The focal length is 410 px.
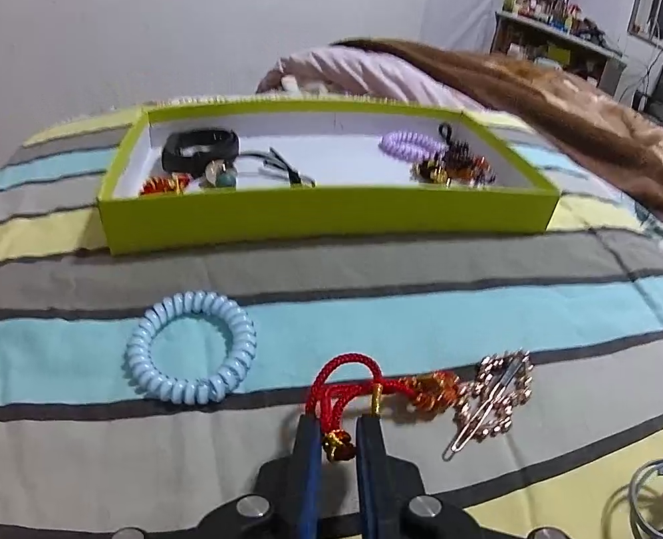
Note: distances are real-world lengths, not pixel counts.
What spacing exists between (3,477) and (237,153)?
0.242 m

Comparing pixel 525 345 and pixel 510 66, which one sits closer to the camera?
pixel 525 345

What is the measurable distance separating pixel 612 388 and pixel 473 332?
8.0 centimetres

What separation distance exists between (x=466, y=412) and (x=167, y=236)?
0.162m

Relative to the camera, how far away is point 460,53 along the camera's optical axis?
83.0 cm

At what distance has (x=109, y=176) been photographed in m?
0.199

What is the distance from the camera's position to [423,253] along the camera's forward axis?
221mm

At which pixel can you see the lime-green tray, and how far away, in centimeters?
[330, 216], 21.1 centimeters

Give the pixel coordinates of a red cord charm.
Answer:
(350, 382)

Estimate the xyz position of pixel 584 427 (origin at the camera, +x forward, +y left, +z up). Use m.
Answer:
(0.143, -0.111, -0.065)

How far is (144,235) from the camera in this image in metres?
0.193

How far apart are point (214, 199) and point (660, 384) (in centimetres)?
25.5

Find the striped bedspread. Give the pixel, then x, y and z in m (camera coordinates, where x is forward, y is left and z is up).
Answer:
(409, 323), at (0.180, -0.035, -0.024)

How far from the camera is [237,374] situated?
14.6 centimetres

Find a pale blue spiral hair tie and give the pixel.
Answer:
[191, 356]

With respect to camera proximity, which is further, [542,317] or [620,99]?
[620,99]

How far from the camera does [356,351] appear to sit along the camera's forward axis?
0.540 ft

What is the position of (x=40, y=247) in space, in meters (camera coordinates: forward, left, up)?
(0.196, 0.170, 0.019)

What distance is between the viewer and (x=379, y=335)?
17.3 centimetres

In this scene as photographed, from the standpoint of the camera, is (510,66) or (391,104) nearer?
(391,104)

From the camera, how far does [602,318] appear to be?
7.79 inches

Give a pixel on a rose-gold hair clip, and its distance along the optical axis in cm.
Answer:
(499, 396), 15.2 cm
